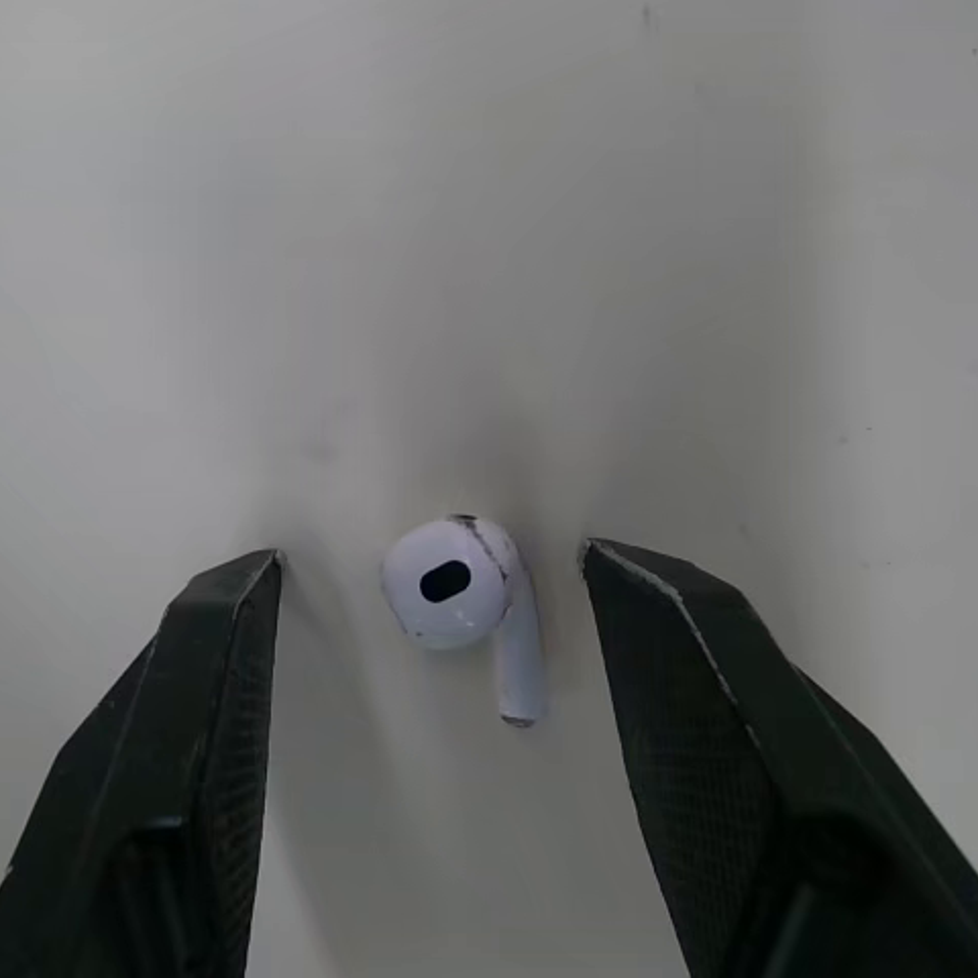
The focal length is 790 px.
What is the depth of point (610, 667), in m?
0.093
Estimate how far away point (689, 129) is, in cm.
8.9
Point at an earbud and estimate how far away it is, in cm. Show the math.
Position in the image: (457, 581)
Edges: (430, 648), (534, 596)
Span in the image = √((534 - 430)² + (648 - 596)²) = 116 px
True span ≈ 1.5 cm
Depth = focal length × true span / span in the image = 790 × 1.5 / 116 = 10.2 cm
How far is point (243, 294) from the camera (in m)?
0.097
